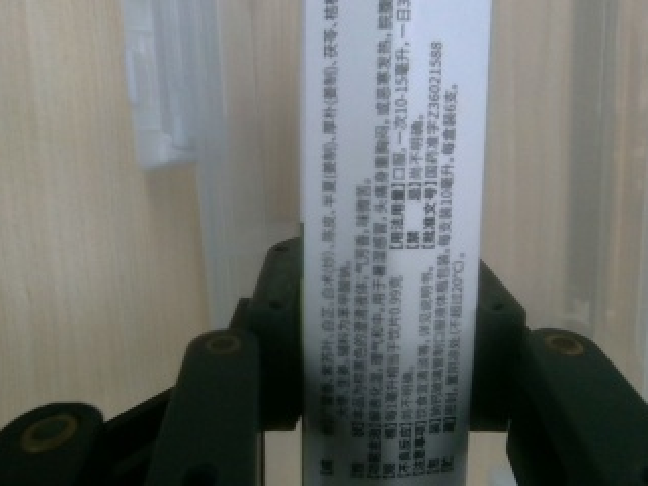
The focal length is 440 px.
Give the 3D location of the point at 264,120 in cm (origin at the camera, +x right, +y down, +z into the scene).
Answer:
(-3.0, -6.1, 21.9)

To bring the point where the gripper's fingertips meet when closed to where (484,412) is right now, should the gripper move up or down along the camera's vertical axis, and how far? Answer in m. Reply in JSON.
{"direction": "down", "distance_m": 0.024}

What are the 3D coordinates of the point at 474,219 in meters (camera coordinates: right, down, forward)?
(0.025, -0.004, 0.072)

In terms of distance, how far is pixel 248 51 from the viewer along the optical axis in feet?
0.701

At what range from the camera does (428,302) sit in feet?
0.236

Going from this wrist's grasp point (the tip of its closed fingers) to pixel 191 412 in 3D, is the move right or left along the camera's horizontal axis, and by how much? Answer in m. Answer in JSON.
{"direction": "left", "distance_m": 0.026}

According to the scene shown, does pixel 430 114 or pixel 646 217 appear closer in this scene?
pixel 430 114

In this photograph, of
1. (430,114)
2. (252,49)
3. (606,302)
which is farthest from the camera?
(606,302)

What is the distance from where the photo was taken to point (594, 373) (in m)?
0.065

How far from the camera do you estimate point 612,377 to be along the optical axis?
0.209 feet

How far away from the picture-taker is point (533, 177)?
22.8 cm

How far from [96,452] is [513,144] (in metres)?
0.224

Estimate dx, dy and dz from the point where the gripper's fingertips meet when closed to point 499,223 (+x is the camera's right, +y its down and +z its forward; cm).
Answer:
(8.3, -1.7, 11.9)

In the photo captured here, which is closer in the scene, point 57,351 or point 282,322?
point 282,322

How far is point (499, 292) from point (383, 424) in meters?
0.033

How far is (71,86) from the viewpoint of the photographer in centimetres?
21.3

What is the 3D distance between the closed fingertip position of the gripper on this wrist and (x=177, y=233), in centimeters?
14.2

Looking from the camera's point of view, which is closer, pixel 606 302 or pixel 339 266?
pixel 339 266

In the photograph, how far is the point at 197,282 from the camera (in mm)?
230

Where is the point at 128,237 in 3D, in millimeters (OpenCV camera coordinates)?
(-100, -3, 225)

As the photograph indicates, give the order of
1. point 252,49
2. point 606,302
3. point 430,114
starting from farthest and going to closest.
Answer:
point 606,302 > point 252,49 > point 430,114

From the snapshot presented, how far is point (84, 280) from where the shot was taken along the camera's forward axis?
227 millimetres

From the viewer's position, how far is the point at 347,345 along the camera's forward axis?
0.236 feet

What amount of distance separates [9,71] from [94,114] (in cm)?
4.3

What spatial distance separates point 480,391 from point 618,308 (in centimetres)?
21.1

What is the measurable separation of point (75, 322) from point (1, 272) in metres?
0.045

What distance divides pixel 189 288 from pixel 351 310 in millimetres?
176
